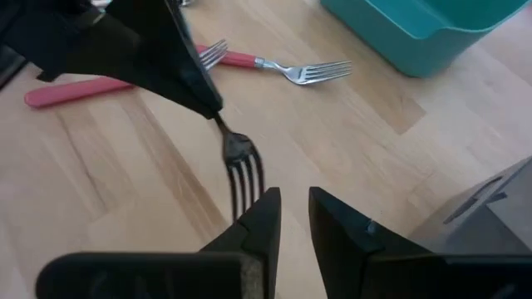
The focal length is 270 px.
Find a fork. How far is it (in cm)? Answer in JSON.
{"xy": [311, 74], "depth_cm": 28.8}
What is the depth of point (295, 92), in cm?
28.0
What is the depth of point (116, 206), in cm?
21.6
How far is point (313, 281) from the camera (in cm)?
20.2
